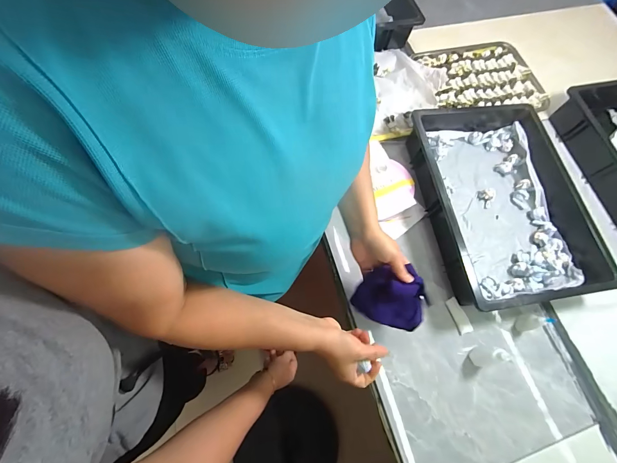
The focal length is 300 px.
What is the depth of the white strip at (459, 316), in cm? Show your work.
Endpoints: (450, 297), (467, 333)
True span: about 7.9 cm
Span in pixels = sqrt((467 - 450)^2 + (333 - 297)^2) = 40 px
Distance = focal length * true span / span in pixels = 300 * 7.9 / 40 = 59.2 cm
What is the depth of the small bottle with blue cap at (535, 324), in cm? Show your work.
Endpoints: (513, 329), (555, 319)
True span: about 8.2 cm
Span in pixels = sqrt((555 - 513)^2 + (329 - 319)^2) = 43 px
Distance = focal length * true span / span in pixels = 300 * 8.2 / 43 = 57.2 cm
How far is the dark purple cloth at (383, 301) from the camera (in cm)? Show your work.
Endpoints: (350, 298), (427, 298)
True span: about 13.4 cm
Span in pixels = 427 - 350 = 77 px
Distance = focal length * true span / span in pixels = 300 * 13.4 / 77 = 52.2 cm
